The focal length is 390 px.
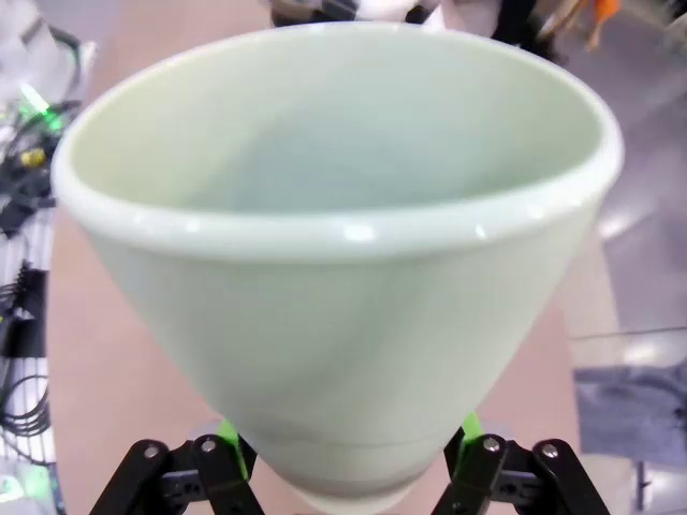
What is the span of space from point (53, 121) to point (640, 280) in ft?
7.026

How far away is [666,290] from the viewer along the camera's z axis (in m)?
1.463

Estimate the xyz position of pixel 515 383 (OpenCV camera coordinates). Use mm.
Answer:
(185, 119, 385)

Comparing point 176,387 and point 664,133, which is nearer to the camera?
point 176,387

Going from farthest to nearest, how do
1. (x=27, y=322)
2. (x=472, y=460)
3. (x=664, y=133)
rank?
(x=664, y=133) → (x=27, y=322) → (x=472, y=460)

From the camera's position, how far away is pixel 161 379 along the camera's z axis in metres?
0.343

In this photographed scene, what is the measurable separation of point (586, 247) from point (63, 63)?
184.3 cm

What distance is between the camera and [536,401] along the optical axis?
15.06 inches

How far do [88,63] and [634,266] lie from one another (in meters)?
2.100

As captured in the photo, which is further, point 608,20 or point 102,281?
point 608,20

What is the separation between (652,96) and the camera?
1.895m

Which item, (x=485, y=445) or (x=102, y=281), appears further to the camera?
(x=102, y=281)

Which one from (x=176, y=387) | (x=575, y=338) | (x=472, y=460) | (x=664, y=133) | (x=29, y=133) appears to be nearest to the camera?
(x=472, y=460)

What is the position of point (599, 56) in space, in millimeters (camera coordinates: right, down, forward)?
(1676, -1445, 1890)

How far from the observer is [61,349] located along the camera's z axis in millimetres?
333

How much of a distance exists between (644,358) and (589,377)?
29.30 inches

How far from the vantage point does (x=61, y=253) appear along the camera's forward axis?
1.177ft

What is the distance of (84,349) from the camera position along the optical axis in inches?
13.30

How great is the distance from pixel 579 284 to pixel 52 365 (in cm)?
165.5

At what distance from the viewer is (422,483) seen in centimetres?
34.9

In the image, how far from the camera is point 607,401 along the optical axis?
0.735 meters

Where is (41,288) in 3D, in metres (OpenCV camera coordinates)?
(-0.462, 0.020, 0.461)

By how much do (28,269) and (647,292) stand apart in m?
2.148
